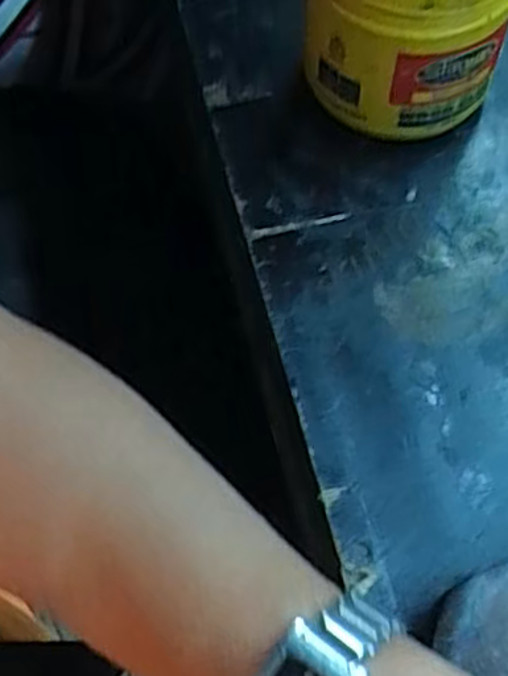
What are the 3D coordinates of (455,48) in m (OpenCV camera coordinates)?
(0.086, -0.121, 0.366)

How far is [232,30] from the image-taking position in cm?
45.9

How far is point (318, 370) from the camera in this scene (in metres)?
0.363

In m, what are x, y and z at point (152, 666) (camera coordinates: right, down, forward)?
(-0.028, 0.090, 0.217)

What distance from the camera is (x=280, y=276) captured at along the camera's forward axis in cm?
38.5

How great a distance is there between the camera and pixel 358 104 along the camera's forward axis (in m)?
0.397

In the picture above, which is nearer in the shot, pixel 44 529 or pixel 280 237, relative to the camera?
pixel 44 529

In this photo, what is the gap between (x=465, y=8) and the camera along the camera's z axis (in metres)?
0.349

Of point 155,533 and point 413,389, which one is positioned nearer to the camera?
point 155,533

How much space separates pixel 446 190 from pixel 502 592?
0.657 feet

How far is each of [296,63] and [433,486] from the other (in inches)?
9.07

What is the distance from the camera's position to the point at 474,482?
33.7cm

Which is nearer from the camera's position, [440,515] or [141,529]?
[141,529]

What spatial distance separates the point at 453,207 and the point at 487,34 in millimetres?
75

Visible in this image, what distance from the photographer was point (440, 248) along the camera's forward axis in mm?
394

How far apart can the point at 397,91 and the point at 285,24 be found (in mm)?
103

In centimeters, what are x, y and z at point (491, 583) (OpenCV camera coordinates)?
(8.8, 9.1, 29.6)

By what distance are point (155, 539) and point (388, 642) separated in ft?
0.222

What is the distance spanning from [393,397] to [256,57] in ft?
0.661

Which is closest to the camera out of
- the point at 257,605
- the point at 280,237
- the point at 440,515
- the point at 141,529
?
the point at 257,605

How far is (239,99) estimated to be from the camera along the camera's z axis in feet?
1.437

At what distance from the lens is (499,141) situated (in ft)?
1.381

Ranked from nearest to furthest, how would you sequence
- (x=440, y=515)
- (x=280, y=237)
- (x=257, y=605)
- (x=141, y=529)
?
(x=257, y=605)
(x=141, y=529)
(x=440, y=515)
(x=280, y=237)
